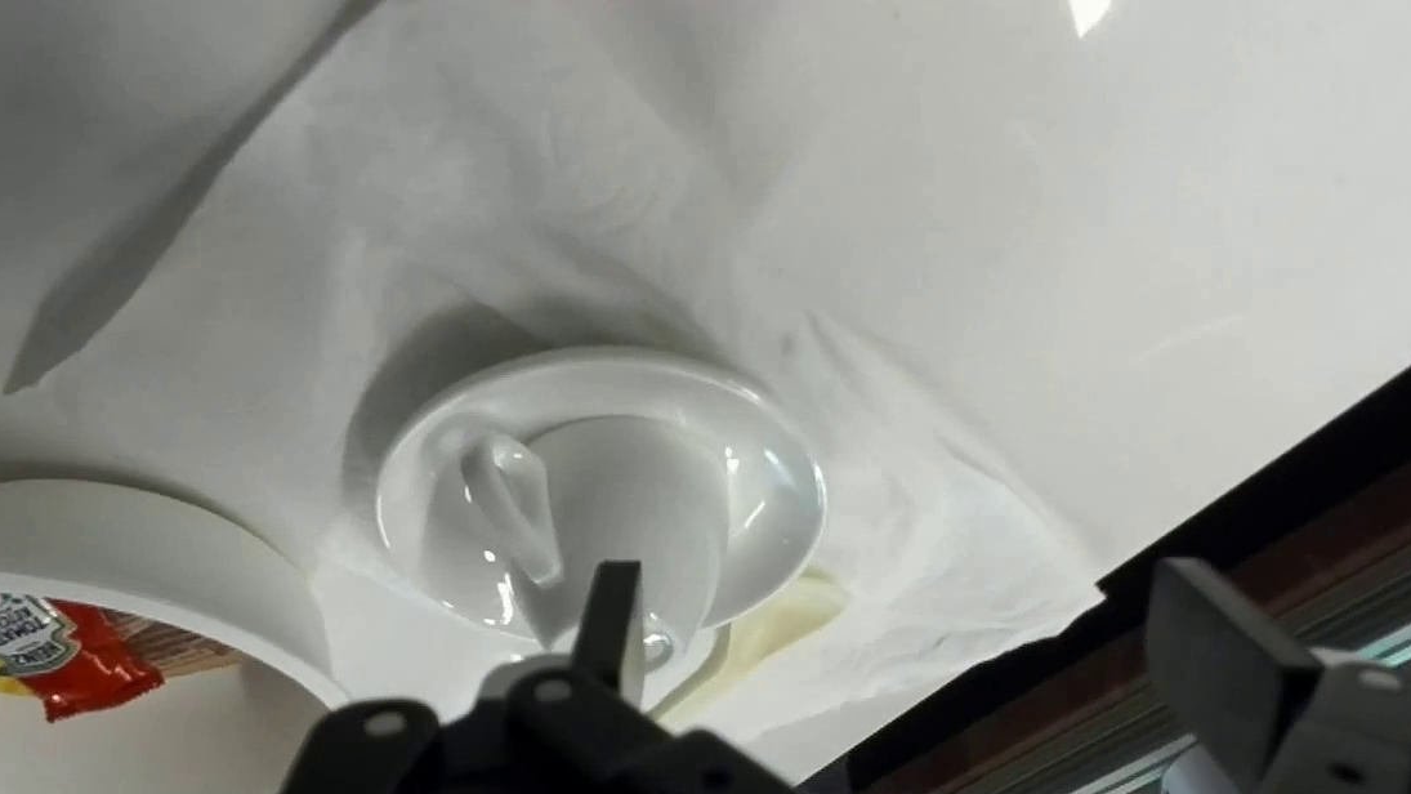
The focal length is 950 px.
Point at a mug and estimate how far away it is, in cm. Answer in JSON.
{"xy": [632, 503], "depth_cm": 22.5}
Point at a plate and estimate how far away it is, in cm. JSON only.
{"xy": [758, 445], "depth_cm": 24.6}
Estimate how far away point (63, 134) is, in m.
0.18
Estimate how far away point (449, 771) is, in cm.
10.8
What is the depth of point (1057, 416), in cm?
26.5
